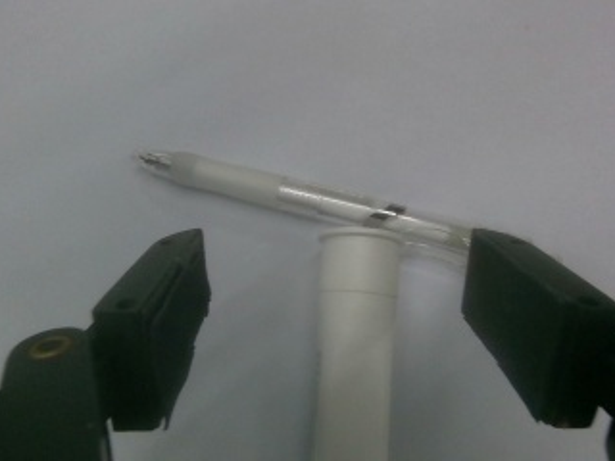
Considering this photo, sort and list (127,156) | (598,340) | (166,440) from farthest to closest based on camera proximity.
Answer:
(127,156) → (166,440) → (598,340)

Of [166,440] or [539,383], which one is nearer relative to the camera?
[539,383]

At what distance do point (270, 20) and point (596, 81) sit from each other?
0.132 meters

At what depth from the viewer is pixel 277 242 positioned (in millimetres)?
144

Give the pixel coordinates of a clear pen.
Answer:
(291, 194)

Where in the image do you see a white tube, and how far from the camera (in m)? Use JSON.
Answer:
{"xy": [354, 337], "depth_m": 0.126}

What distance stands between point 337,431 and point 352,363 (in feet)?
0.064

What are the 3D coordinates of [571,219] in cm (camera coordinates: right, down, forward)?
(9.4, -0.4, 15.0)

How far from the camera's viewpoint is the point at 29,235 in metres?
0.142

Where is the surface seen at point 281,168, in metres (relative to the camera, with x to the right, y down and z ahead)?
(-0.010, -0.023, 0.151)

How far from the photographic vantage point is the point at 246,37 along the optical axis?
0.166 meters

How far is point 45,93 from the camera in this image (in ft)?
0.513

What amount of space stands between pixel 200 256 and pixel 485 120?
12.2cm

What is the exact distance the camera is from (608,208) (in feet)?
0.497

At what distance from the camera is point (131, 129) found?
154 millimetres

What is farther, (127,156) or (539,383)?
(127,156)

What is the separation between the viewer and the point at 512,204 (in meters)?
0.151

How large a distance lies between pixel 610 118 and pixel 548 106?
23 millimetres

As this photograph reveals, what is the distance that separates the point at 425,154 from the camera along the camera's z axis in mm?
155
